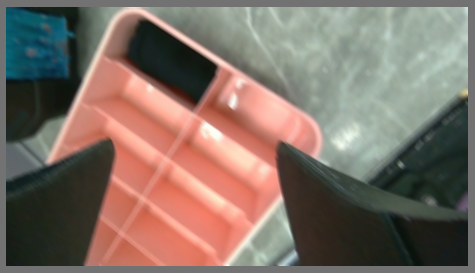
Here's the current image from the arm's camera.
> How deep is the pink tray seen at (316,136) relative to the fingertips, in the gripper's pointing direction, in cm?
6.3
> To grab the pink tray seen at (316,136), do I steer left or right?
right
